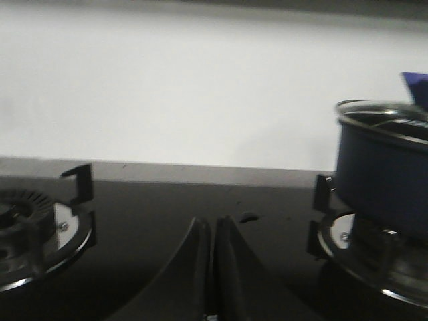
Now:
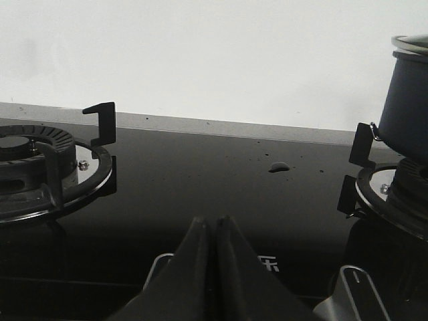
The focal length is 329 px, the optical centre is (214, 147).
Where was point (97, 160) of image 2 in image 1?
[76, 219]
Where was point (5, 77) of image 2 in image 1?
out of view
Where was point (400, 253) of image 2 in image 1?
[355, 303]
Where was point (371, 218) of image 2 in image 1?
[331, 267]
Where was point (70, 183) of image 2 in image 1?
[51, 248]
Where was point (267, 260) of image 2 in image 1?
out of view
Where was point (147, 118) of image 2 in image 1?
[124, 166]
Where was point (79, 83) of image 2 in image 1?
[57, 135]
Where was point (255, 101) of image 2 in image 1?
[227, 147]
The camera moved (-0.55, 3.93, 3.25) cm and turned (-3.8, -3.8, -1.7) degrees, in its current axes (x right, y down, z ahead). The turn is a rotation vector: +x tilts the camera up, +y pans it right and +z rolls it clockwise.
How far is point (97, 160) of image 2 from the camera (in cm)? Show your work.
In image 1: (76, 219)
Lens distortion: small
Corrected for the turn = (76, 219) rotated by (3.8, 3.8, 1.7) degrees = (101, 191)
Shift in y = 191 − 160 = 31 px
Pixels from centre = 191 − 147 = 44 px
Depth = (focal length × move down − pixels from centre × move ahead) ÷ shift = (329 × 3.93 − 44 × 3.25) ÷ 31 = (1292.97 − 143) ÷ 31 = 1149.97 ÷ 31 = 37.1 cm
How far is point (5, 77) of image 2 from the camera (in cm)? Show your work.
In image 1: out of view, so can't triangulate
Depth by eye ≈ 55.3 cm
